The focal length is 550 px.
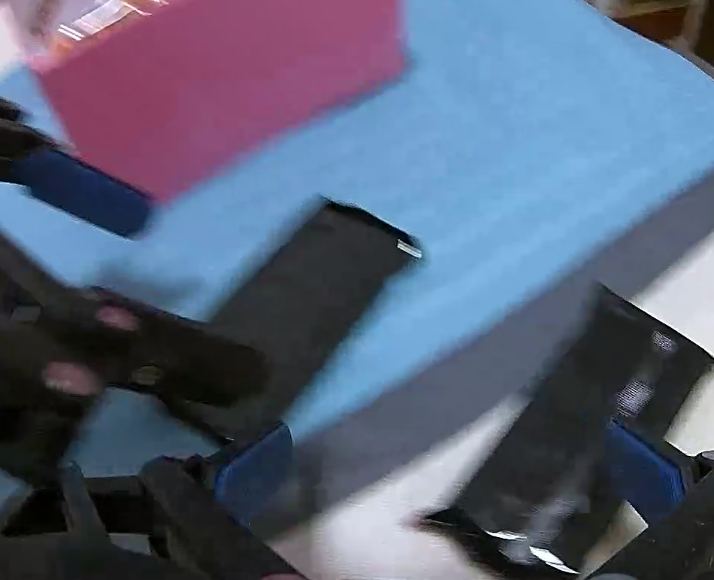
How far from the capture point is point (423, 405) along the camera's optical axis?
209 millimetres

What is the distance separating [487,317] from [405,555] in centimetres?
10.3

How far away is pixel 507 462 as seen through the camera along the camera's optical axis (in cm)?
18.1

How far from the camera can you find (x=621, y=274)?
9.21 inches

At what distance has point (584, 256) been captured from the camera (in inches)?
9.53

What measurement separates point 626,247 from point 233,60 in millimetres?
210

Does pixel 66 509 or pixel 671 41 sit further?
pixel 671 41

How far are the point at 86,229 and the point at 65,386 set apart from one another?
243 mm

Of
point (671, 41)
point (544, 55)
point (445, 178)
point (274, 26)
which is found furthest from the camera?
point (671, 41)

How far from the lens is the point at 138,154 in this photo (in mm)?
255

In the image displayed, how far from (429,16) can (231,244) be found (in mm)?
246

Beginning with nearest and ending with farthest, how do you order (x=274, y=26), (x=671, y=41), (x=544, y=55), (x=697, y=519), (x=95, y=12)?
1. (x=697, y=519)
2. (x=274, y=26)
3. (x=544, y=55)
4. (x=95, y=12)
5. (x=671, y=41)

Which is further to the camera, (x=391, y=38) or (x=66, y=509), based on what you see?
(x=391, y=38)

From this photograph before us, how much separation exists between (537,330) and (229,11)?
0.655ft

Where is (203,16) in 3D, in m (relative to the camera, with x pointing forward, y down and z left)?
(0.227, -0.122, 0.073)

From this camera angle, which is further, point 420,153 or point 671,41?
point 671,41

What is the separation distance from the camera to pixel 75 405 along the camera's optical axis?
84mm

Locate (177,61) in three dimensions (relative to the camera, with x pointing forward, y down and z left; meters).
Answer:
(0.234, -0.104, 0.085)

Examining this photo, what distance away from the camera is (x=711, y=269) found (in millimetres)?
229

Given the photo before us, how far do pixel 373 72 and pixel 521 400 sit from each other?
0.216 metres

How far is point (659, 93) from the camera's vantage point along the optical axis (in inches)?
12.38

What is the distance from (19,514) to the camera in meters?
0.072

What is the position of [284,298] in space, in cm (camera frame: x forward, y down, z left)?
(23.4, 0.3, 3.0)
